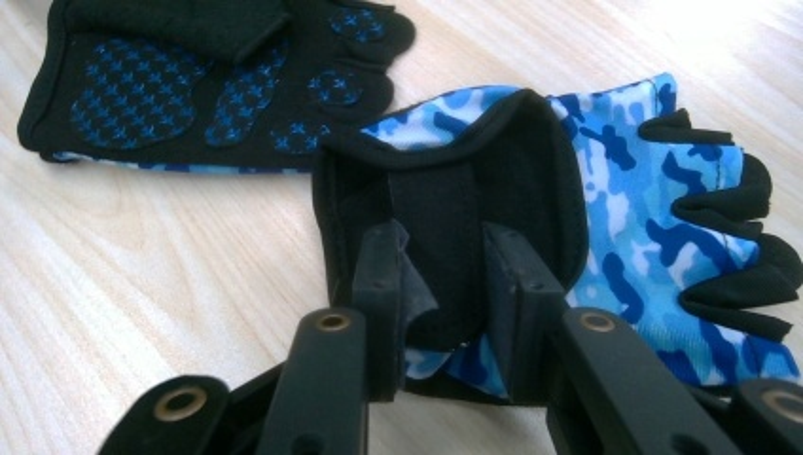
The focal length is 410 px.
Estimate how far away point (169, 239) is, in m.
0.128
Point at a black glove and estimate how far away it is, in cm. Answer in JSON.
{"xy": [209, 80], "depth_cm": 13.9}
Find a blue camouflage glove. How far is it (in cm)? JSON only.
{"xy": [652, 217], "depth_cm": 9.5}
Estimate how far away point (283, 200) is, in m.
0.129
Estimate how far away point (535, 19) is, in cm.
14.5
